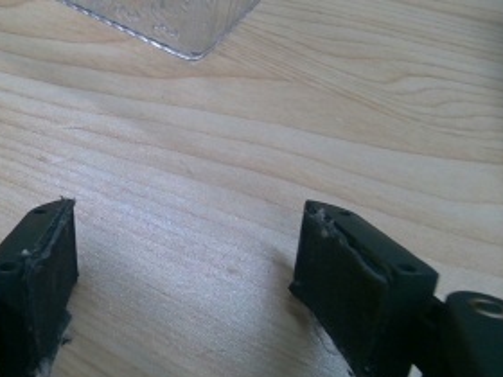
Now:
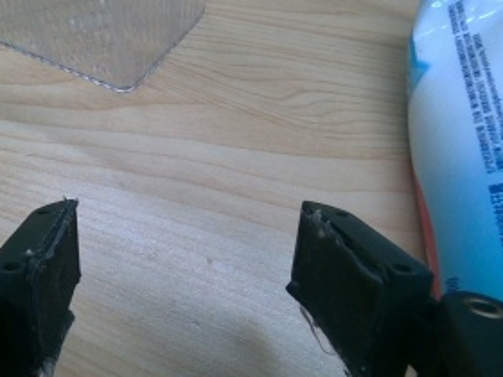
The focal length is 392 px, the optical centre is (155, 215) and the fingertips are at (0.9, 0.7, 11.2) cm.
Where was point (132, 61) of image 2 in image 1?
[203, 25]
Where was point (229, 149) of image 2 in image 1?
[322, 139]
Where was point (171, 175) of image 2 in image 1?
[252, 165]
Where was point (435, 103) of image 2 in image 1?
out of view
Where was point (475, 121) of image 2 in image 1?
out of view
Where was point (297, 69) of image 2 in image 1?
[400, 47]
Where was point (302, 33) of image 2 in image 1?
[404, 6]
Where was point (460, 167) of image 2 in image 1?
out of view
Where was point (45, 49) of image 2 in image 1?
[97, 2]
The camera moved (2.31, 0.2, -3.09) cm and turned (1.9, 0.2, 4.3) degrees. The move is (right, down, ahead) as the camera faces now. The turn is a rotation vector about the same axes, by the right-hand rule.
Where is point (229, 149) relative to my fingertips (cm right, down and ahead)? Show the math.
Same point in image 1: (322, 139)
Lens distortion: small
Corrected for the turn = (322, 139) rotated by (-1.9, -0.2, -4.3) degrees = (314, 140)
Parallax in x = 314 − 229 = 85 px
Pixels from centre = 314 − 155 = 159 px
Depth = (focal length × move right − pixels from centre × move ahead) / parallax = (392 × 2.31 − 159 × (-3.09)) / 85 = (905.52 − (-491.31)) / 85 = 1396.83 / 85 = 16.4 cm
Right of the camera = (x − centre x) × depth / focal length = (229 − 155) × 16.4 / 392 = 3.1 cm
Down from the camera = (y − centre y) × depth / focal length = (149 − 215) × 16.4 / 392 = -2.8 cm
From the fingertips = (right, down, depth) − fingertips = (3.1, -2.8, 16.4) − (0.9, 0.7, 11.2) = (2.2, -3.5, 5.2) cm
Between the fingers? no
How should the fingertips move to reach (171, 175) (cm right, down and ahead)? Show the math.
Same point in image 1: (252, 165)
Lens distortion: small
Corrected for the turn = (252, 165) rotated by (-1.9, -0.2, -4.3) degrees = (247, 171)
Parallax in x = 247 − 171 = 76 px
Pixels from centre = 247 − 155 = 92 px
Depth = (focal length × move right − pixels from centre × move ahead) / parallax = (392 × 2.31 − 92 × (-3.09)) / 76 = (905.52 − (-284.28)) / 76 = 1189.8 / 76 = 15.7 cm
Right of the camera = (x − centre x) × depth / focal length = (171 − 155) × 15.7 / 392 = 0.6 cm
Down from the camera = (y − centre y) × depth / focal length = (175 − 215) × 15.7 / 392 = -1.6 cm
From the fingertips = (right, down, depth) − fingertips = (0.6, -1.6, 15.7) − (0.9, 0.7, 11.2) = (-0.3, -2.3, 4.5) cm
Between the fingers? no
